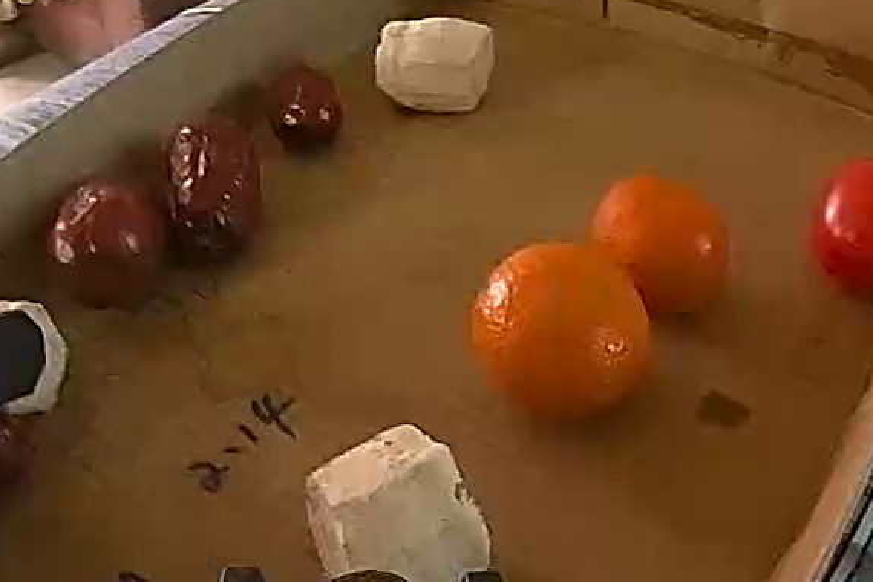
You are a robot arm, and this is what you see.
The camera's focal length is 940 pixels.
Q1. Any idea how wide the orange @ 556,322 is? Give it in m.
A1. approximately 0.033 meters

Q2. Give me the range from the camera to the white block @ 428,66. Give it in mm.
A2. approximately 257 millimeters

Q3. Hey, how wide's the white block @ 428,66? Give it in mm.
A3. approximately 33 millimeters

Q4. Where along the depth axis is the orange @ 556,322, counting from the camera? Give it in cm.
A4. approximately 17.1 centimeters

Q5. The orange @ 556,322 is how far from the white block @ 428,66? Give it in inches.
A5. approximately 4.5 inches

